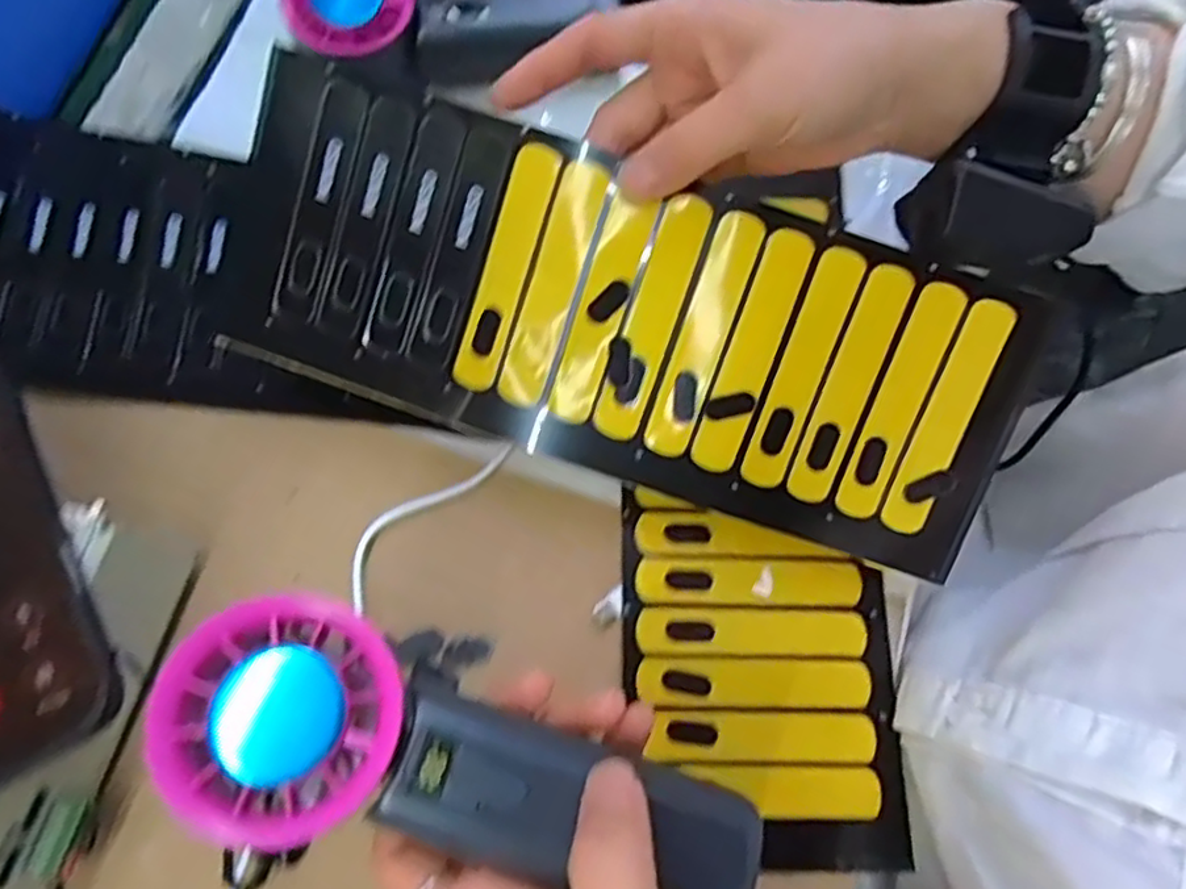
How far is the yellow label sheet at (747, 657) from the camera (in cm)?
30.5
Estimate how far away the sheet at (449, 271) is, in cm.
29.3
